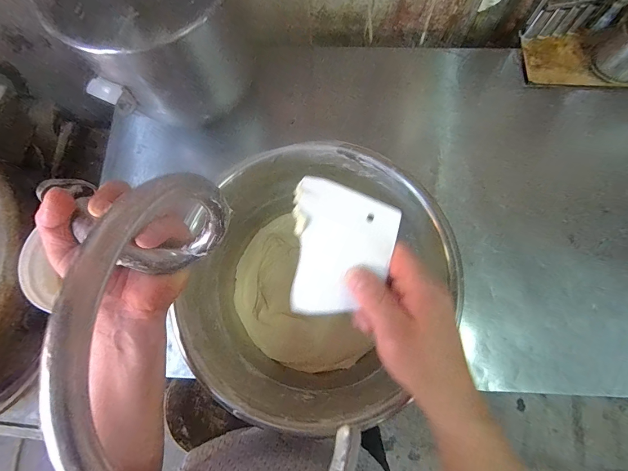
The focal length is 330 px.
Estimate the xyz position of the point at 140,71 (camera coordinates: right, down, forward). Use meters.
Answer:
(-0.312, -0.295, 0.588)

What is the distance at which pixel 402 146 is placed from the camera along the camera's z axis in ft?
3.858

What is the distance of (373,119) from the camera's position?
112.2 centimetres

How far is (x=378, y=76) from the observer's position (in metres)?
1.019

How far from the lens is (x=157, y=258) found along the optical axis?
27.0 cm

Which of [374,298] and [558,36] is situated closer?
[374,298]

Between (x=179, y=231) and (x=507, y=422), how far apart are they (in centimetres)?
180.6

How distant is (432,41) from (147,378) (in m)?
1.043

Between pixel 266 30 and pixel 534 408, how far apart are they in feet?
6.243

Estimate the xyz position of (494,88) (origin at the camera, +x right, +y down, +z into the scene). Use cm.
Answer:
(52.6, -42.8, 95.5)

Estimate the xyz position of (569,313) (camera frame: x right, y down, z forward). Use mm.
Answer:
(523, 160, 670)

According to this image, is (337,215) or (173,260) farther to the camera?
(173,260)

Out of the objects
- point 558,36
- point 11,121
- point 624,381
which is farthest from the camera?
point 558,36

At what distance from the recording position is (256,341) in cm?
57.3

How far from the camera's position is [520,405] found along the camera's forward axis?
1497mm

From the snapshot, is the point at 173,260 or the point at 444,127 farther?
the point at 444,127

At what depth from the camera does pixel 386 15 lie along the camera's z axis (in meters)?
0.874

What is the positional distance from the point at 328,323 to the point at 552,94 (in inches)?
34.43

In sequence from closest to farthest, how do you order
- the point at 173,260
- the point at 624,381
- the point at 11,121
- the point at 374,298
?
the point at 374,298, the point at 173,260, the point at 624,381, the point at 11,121

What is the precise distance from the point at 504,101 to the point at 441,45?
251mm

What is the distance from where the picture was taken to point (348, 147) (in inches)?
16.84

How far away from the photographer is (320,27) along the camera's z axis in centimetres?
87.7

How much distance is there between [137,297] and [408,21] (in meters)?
0.967
